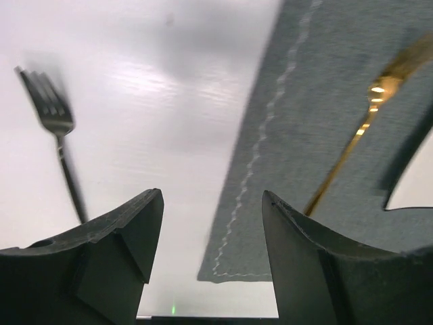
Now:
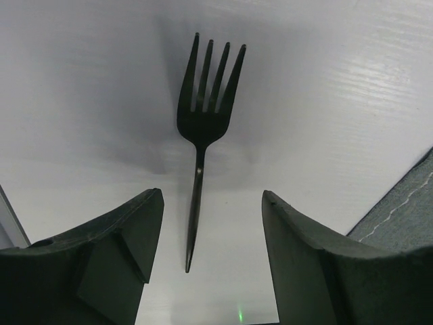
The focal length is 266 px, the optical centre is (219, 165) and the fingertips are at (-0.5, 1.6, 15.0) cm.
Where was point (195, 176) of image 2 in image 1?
[60, 157]
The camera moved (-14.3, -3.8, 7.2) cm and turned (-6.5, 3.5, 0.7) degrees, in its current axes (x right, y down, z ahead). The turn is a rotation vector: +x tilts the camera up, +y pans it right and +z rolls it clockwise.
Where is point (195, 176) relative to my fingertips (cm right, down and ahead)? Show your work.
Same point in image 1: (60, 157)
Lens distortion: small
Without the rotation = (60, 157) rotated by (6.5, -3.5, -0.7) degrees = (35, 128)
Disparity in x = 35 − 195 = -160 px
Pixels from centre = 35 − 219 = -184 px
Depth = (focal length × move right − pixels from centre × move ahead) ÷ disparity = (266 × (-14.3) − (-184) × 7.2) ÷ (-160) = (-3803.8 − (-1324.8)) ÷ (-160) = -2479 ÷ (-160) = 15.5 cm
Right of the camera = (x − centre x) × depth ÷ focal length = (195 − 219) × 15.5 ÷ 266 = -1.4 cm
Down from the camera = (y − centre y) × depth ÷ focal length = (176 − 165) × 15.5 ÷ 266 = 0.6 cm
Offset = (right, down, depth) − fingertips = (-1.4, 0.6, 15.5) − (-0.5, 1.6, 15.0) = (-0.9, -1.0, 0.5) cm
Between the fingers? maybe
